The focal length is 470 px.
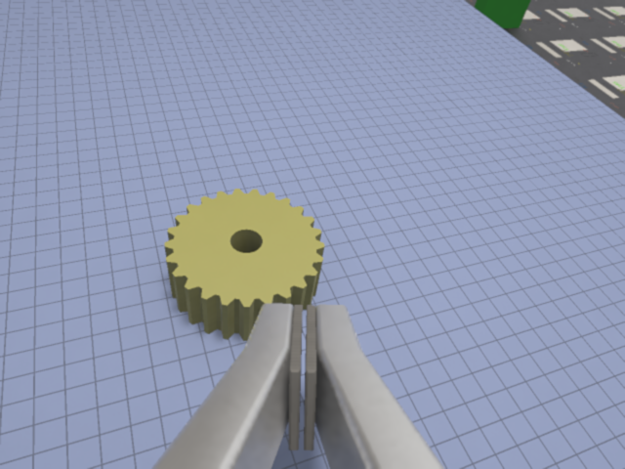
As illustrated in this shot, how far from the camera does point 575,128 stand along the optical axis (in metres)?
0.29

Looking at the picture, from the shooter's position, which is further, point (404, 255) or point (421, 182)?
point (421, 182)

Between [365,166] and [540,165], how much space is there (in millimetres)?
99

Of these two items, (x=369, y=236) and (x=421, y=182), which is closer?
(x=369, y=236)

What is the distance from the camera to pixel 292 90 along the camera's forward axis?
0.28 m

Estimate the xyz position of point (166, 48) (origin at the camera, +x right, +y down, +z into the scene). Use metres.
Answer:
(-0.092, -0.117, 0.298)

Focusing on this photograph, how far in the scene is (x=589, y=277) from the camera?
0.20 m

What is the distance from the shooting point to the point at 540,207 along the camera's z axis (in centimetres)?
23.3

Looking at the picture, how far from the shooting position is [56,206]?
0.20 meters

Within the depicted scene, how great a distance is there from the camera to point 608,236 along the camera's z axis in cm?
22.4

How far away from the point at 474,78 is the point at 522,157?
0.09 metres

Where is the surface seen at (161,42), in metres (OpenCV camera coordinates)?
(-0.096, -0.123, 0.302)

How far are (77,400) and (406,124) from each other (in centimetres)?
21.1

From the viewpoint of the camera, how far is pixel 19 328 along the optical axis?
15.7cm

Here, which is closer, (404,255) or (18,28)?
(404,255)

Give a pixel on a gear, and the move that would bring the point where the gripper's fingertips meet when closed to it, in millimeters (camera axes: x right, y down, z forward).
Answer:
[234, 273], offset (-23, -15, 32)

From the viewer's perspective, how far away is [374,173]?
9.28 inches

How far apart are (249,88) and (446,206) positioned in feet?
0.44
